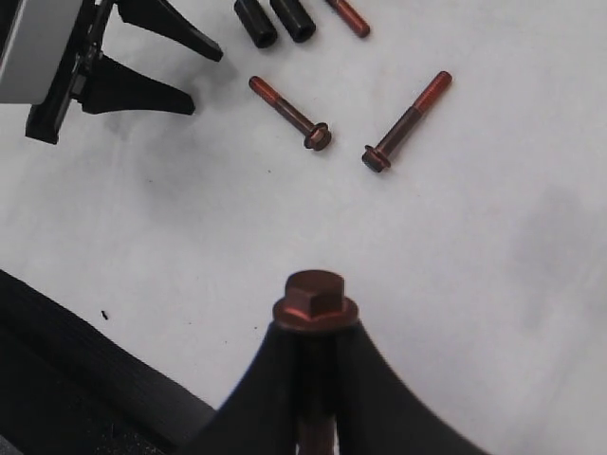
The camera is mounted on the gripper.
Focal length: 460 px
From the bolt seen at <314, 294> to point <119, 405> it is 29.7 cm.
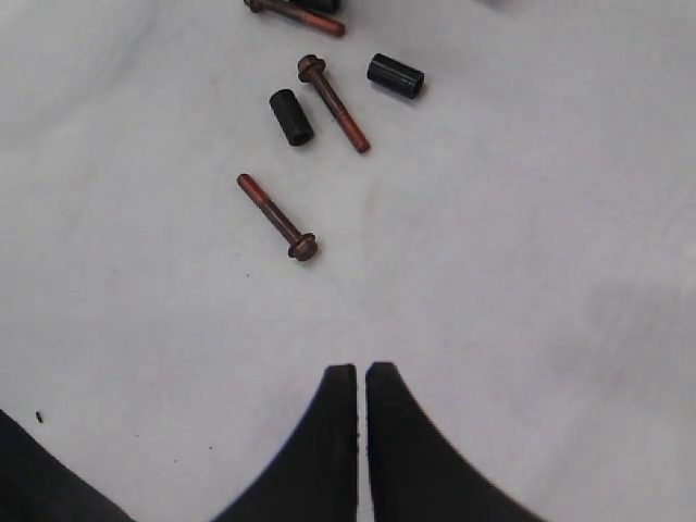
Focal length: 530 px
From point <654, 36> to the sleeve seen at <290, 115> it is 23.0 cm.
